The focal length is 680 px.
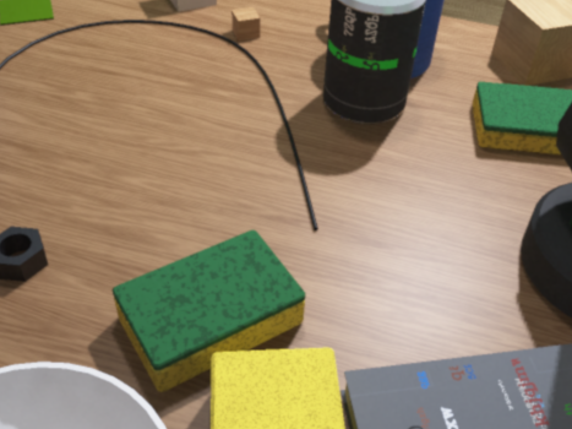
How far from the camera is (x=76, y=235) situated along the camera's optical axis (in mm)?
476

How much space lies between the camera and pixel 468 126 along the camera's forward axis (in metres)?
0.581

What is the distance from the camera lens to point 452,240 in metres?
0.485

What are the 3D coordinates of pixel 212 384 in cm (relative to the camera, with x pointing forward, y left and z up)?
(35.9, 3.9, -8.9)

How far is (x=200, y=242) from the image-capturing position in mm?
476

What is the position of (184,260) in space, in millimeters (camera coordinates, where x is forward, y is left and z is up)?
(425, 63, -29)

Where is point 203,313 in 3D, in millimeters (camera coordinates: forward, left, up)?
(398, 48, -57)

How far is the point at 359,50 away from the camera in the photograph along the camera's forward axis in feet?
1.726

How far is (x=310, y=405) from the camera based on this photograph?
0.351 metres

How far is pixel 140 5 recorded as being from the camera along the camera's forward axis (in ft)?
2.324

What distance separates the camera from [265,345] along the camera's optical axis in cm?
41.8

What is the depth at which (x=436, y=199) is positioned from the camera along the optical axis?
51.5cm
